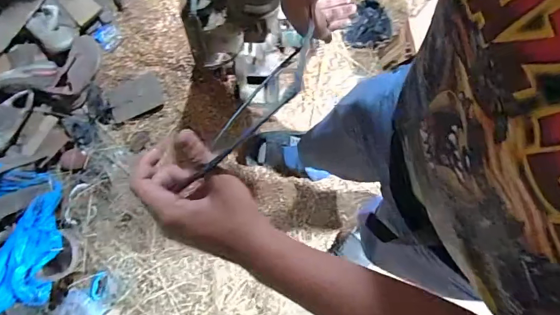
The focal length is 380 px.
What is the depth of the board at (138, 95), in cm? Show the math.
Edge pixels: (107, 107), (164, 88)
Real span ~ 20.7 cm
Span in pixels = sqrt((164 - 107)**2 + (107 - 88)**2) = 60 px
Depth = focal length * real span / span in pixels = 380 * 20.7 / 60 = 131.1 cm
